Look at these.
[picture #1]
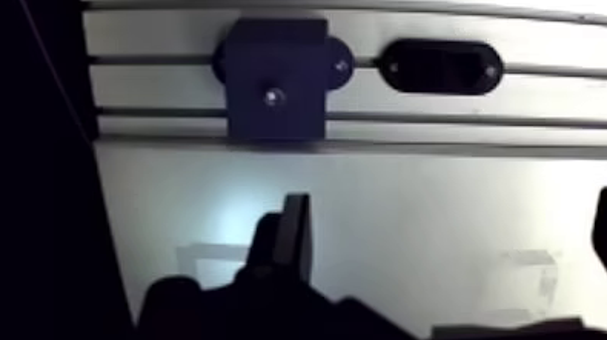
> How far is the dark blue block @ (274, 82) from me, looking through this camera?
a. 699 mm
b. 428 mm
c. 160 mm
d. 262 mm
b
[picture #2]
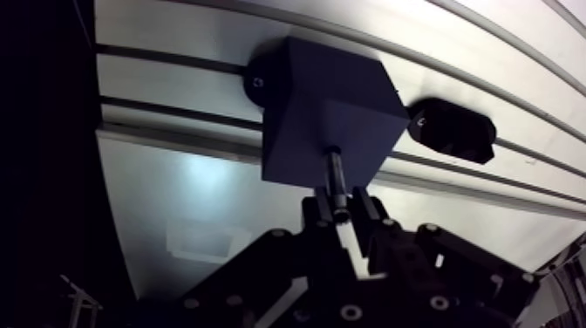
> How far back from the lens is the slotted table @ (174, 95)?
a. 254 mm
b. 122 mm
a
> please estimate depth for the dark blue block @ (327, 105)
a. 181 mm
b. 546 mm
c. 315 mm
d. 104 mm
a
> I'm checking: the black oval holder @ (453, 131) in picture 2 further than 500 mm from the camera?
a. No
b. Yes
a
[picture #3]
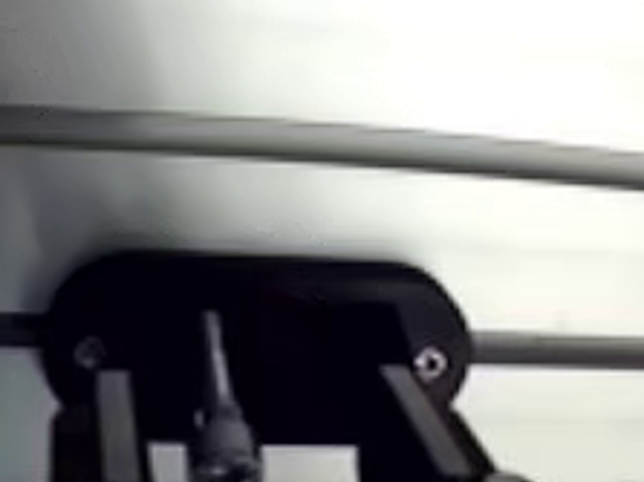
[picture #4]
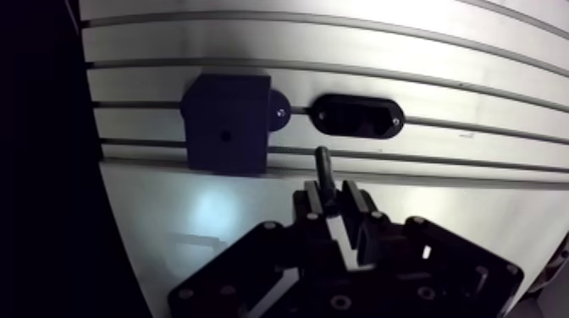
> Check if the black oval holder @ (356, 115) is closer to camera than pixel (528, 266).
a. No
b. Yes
b
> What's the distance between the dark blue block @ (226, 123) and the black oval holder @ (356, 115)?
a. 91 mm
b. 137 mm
b
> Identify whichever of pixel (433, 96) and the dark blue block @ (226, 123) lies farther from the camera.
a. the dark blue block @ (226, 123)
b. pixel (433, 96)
b
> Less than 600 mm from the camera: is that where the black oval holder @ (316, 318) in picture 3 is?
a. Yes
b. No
a
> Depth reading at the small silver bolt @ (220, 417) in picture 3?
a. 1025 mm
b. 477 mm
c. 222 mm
c
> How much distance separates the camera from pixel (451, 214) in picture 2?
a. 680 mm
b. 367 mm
b
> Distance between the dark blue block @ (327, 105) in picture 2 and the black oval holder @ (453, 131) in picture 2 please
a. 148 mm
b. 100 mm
a
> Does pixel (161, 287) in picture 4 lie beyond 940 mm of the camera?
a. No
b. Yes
a
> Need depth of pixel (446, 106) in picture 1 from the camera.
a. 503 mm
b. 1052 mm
a
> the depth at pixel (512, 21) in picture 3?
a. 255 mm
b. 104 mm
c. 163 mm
a
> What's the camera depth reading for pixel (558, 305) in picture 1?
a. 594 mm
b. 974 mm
a
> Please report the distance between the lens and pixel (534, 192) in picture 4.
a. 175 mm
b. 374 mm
b
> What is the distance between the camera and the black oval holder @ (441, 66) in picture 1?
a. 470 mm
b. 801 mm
a
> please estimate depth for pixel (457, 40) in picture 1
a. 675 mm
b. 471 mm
b
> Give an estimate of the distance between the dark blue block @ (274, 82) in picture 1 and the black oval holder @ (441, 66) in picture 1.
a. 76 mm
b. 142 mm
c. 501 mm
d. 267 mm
b
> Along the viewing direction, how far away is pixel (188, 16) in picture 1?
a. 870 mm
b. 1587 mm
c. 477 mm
c
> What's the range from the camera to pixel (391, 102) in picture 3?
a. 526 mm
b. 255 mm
b
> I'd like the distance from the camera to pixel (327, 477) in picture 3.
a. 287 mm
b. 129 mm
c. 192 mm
a
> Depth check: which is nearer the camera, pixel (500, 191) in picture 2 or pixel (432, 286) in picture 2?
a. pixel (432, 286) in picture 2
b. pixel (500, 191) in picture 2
a
